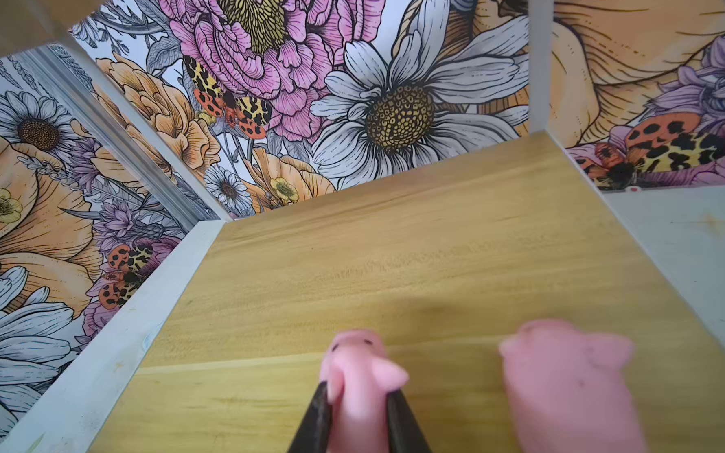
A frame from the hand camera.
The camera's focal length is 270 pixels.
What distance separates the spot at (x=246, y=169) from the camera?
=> 56.7 centimetres.
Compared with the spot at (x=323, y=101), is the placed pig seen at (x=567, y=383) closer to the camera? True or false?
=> True.
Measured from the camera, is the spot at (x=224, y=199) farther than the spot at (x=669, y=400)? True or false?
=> True.
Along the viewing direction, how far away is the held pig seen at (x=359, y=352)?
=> 8.5 centimetres.
